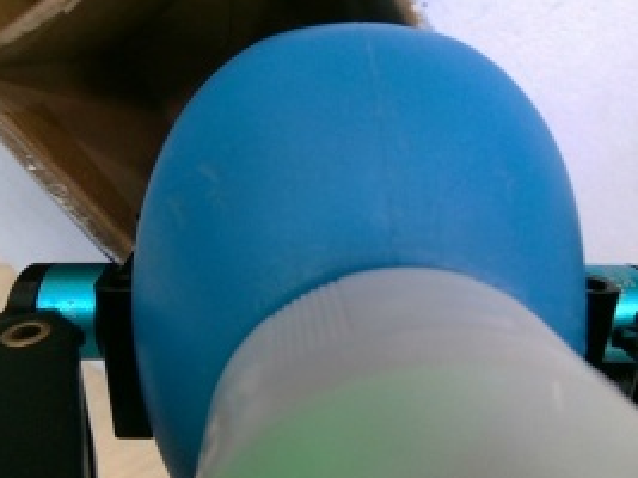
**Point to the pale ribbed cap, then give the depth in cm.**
(426, 417), 5.4 cm

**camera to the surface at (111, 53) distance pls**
about 24.3 cm

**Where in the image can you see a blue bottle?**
(366, 252)

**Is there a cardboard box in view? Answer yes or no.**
yes

